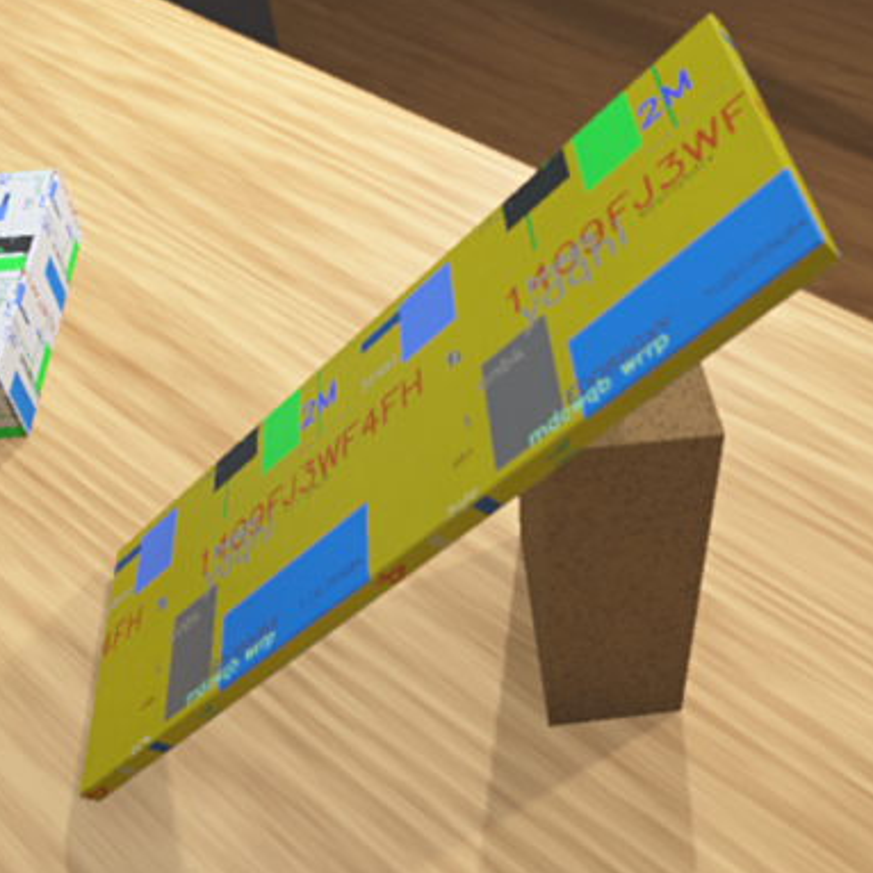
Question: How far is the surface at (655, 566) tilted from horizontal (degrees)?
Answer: 90

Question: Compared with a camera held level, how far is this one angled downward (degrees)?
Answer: 45

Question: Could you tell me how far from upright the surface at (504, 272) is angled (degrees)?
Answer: 48

